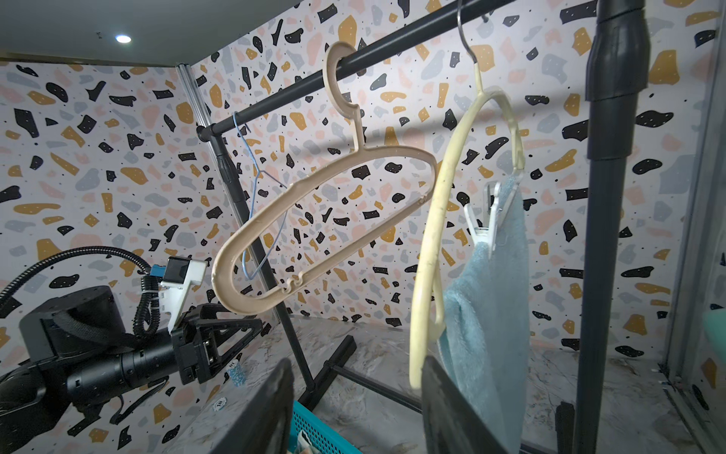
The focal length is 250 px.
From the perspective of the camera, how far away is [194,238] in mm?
859

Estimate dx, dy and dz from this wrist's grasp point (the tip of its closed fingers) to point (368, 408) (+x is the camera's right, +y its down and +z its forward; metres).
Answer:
(0.027, 0.382, 0.549)

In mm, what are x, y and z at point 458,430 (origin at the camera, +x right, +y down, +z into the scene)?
(25, 47, 62)

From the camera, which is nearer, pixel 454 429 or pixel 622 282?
pixel 454 429

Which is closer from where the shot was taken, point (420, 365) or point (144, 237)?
point (420, 365)

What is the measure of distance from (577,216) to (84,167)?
1191 mm

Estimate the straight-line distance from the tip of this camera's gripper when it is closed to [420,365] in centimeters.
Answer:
5.8

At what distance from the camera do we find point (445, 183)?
0.163 m

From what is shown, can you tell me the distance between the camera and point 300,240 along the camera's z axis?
94.0 centimetres

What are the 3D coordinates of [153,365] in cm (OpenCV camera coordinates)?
(-25.0, 16.0, 31.1)

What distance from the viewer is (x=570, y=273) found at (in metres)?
0.610

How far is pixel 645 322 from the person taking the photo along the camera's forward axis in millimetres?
577

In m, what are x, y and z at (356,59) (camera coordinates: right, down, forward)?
(-0.001, -0.174, 0.285)

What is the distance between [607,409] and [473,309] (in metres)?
0.605

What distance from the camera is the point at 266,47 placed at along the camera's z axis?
0.723 m

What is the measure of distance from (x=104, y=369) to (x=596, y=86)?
0.546m

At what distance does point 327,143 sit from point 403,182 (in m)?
0.251

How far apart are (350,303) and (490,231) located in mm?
762

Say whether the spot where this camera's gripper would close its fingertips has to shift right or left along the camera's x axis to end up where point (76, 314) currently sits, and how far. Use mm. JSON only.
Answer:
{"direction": "left", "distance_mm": 303}

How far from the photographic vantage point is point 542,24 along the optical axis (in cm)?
48.1

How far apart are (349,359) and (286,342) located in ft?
0.912

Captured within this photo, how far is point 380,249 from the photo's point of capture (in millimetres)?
815

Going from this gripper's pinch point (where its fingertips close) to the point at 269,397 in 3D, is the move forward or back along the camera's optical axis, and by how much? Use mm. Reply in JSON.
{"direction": "back", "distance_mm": 23}

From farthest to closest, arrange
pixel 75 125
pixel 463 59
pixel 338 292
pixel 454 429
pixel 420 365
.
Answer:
pixel 338 292 → pixel 75 125 → pixel 463 59 → pixel 420 365 → pixel 454 429

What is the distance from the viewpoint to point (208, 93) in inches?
33.69

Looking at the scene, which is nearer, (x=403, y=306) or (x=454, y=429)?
(x=454, y=429)

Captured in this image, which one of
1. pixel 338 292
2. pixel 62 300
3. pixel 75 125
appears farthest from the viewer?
pixel 338 292
